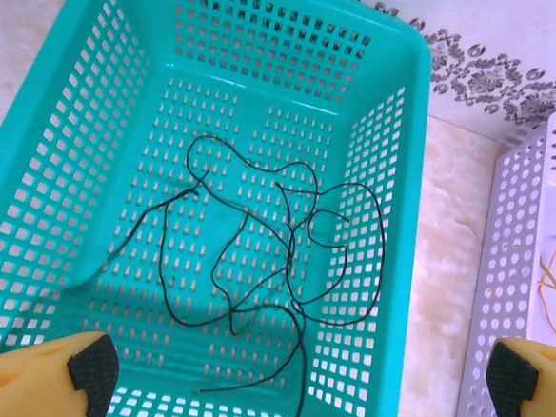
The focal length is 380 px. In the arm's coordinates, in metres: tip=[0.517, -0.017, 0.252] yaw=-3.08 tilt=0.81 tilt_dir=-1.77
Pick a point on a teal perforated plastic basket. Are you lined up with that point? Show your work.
Teal perforated plastic basket: pixel (77, 148)
Spot straight below the gripper: (226, 344)
Error right in the image ≈ -0.119 m
Error up in the image ≈ 0.132 m
Image right, in the arm's axes = (cos(yaw), sin(yaw)) = (cos(-3.08), sin(-3.08)) = (-0.998, -0.062)
Image up, in the arm's axes = (-sin(yaw), cos(yaw)) = (0.062, -0.998)
Move = error right × image right + error up × image up = -0.119 × (-0.998, -0.062) + 0.132 × (0.062, -0.998) = (0.127, -0.124) m
New position = tip + move = (0.517, -0.017) + (0.127, -0.124) = (0.644, -0.141) m
Length of the move = √(0.127² + (-0.124)²) = 0.177 m
Lined up (within 0.02 m)? 0.177 ≥ 0.02, so no
